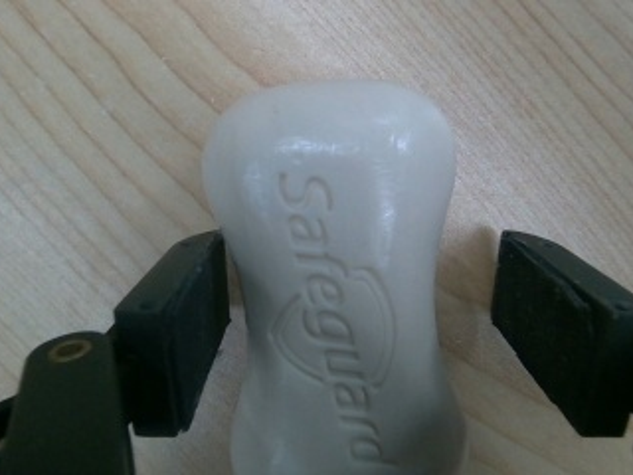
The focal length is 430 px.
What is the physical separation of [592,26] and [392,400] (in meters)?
0.098

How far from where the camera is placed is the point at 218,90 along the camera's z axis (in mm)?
105

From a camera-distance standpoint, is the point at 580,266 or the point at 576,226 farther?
the point at 576,226

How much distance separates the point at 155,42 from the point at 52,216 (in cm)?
5.1

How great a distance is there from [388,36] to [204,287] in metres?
0.072

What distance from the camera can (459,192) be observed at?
0.342 ft

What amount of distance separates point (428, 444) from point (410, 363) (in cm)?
1.5

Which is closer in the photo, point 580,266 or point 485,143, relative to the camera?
point 580,266

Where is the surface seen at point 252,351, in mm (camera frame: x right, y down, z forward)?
(-11, 19, 74)

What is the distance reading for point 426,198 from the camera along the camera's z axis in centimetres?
6.8

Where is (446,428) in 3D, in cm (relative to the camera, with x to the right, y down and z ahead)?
(2.2, 3.3, 7.3)

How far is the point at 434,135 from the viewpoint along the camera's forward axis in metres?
0.069

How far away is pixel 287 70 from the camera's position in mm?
104

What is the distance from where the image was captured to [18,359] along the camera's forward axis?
11.4 cm

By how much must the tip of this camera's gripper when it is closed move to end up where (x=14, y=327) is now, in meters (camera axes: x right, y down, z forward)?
(-0.090, 0.017, 0.001)

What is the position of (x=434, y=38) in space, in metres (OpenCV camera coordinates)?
(0.028, -0.047, 0.101)

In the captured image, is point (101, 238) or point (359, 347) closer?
point (359, 347)

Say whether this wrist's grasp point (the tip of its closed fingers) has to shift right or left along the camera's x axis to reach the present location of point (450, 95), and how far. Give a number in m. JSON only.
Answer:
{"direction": "right", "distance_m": 0.020}

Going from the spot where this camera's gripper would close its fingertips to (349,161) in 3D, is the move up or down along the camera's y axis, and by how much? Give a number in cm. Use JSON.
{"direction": "up", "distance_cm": 1.8}

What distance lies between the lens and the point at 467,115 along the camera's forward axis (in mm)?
102

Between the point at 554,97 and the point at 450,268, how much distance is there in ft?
0.157

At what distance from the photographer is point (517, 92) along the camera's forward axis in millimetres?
101

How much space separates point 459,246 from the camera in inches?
4.15

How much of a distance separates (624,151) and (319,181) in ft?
0.274

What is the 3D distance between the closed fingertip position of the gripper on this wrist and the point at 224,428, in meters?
0.056
